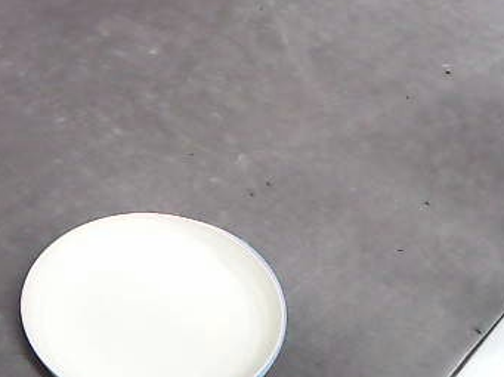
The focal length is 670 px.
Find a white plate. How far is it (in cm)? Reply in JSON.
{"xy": [151, 312], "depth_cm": 54.7}
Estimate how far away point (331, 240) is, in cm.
63.8
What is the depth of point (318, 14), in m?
0.92
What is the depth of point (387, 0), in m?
0.96
